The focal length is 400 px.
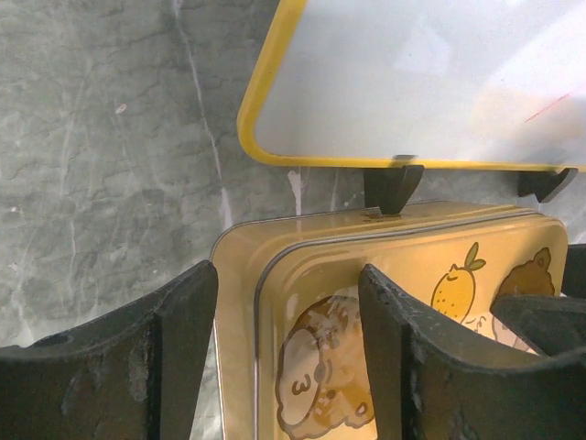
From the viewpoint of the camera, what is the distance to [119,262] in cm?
17.5

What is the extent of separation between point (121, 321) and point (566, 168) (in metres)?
0.309

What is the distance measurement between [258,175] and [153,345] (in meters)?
0.126

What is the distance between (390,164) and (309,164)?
4.7 centimetres

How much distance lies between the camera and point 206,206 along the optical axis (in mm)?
190

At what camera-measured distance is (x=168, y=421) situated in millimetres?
96

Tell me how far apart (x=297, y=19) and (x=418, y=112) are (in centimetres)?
8.1

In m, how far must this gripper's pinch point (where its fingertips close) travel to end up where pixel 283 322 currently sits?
0.020

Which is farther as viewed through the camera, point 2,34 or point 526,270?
point 526,270

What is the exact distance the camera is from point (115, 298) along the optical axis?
176 mm

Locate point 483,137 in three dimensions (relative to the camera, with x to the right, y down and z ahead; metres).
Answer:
(0.103, -0.044, 0.209)

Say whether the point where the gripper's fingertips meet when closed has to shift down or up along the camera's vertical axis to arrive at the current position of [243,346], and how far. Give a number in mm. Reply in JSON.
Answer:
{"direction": "down", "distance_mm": 32}

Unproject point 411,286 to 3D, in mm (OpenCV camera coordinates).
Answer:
(50, 28, 165)

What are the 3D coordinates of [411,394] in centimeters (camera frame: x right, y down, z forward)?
(2.3, 3.3, 7.5)

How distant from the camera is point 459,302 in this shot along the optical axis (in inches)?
7.18

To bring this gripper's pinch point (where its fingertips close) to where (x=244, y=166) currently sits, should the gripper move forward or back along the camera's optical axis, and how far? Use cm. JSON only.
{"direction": "forward", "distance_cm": 4.7}

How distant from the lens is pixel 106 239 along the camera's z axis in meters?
0.172

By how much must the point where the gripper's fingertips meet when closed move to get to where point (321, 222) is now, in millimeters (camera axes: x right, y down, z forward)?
(17, -17, 43)

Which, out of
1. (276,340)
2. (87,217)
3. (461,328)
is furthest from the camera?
(87,217)

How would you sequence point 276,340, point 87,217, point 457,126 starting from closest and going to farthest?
point 276,340 < point 87,217 < point 457,126

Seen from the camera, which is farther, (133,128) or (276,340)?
(133,128)

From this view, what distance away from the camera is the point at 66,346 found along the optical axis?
2.79 inches

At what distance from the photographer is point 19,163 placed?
15.5 cm

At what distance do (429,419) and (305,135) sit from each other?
0.403 ft

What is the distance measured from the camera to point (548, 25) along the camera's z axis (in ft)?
0.480

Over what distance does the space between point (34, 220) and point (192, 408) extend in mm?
101
